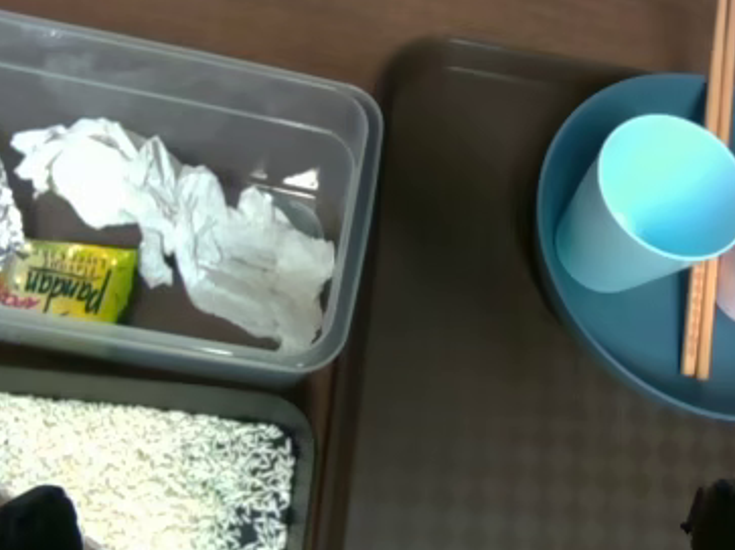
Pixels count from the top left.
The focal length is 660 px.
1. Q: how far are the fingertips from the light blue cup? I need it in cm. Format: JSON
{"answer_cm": 31.5}
